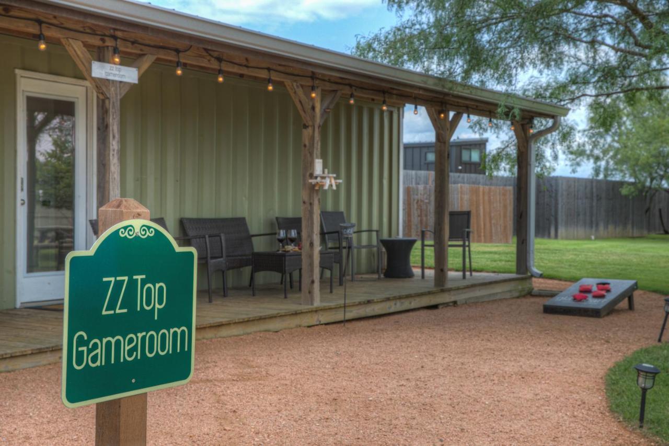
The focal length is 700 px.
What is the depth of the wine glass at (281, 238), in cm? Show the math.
Endpoints: (281, 229), (282, 251)
True span ≈ 21.4 cm
Span in the image = sqrt((282 - 281)^2 + (251 - 229)^2) = 22 px
Distance from the camera = focal length * true span / span in the image = 700 * 21.4 / 22 = 680.9 cm
